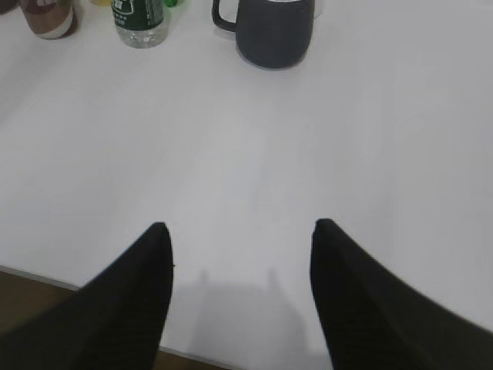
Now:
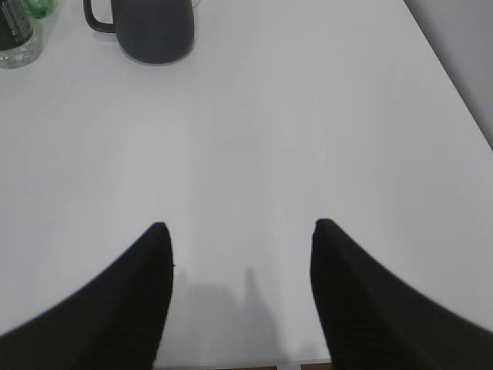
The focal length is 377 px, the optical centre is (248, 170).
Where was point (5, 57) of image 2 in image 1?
[135, 36]
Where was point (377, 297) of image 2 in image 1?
on the gripper
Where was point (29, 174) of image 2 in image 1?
[133, 147]
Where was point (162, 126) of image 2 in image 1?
[258, 127]
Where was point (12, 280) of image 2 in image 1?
[99, 238]
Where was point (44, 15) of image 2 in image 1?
[175, 4]
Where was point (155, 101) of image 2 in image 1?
[258, 102]
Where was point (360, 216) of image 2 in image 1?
[448, 268]
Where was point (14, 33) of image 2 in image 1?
[148, 17]
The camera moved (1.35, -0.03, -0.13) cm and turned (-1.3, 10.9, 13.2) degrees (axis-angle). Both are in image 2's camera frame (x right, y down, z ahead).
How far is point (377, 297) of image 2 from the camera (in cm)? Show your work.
In image 1: it moves with the camera, so can't triangulate
Estimated depth ~ 7.6 cm
